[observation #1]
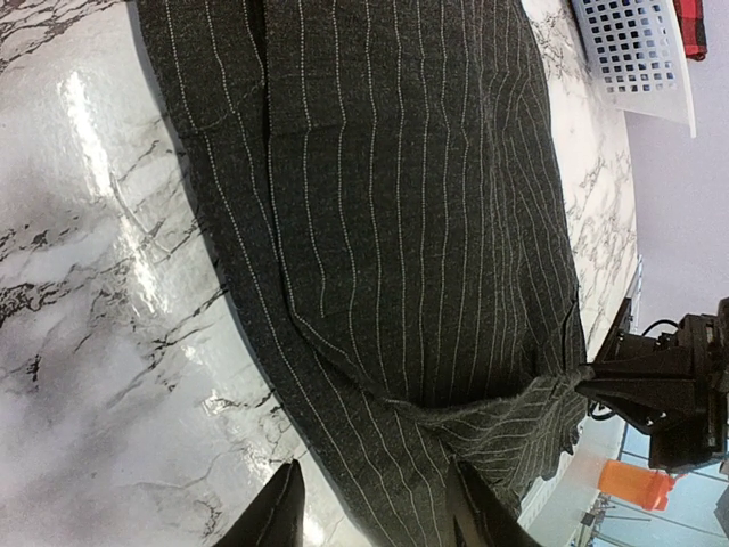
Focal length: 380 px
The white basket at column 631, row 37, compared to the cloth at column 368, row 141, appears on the right side in the image.
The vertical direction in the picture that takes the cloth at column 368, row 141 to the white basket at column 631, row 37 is up.
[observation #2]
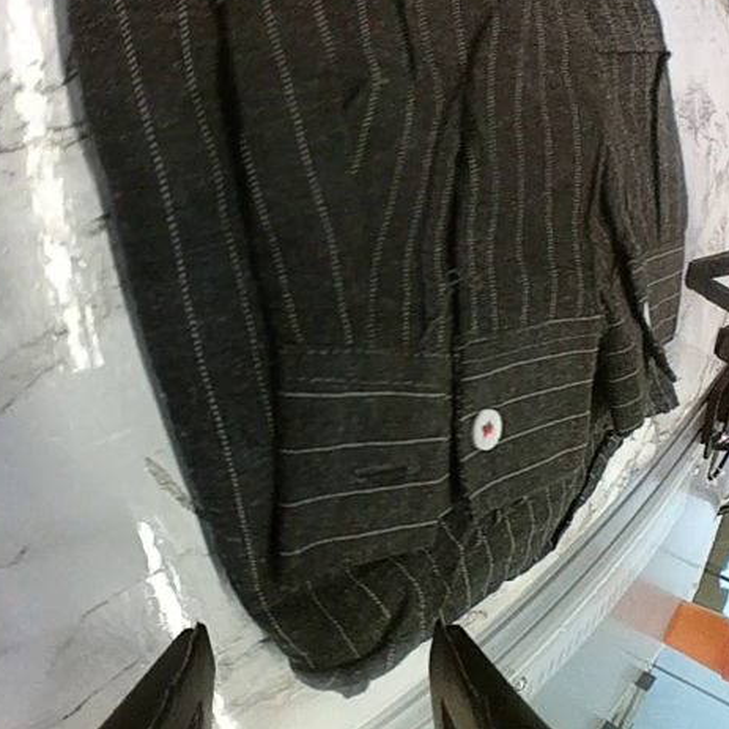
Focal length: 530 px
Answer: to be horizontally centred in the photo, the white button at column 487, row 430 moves left.
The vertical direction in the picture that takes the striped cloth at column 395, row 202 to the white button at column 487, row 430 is down.
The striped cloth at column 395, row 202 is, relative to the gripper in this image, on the right.
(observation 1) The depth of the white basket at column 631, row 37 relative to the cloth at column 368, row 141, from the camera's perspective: farther.
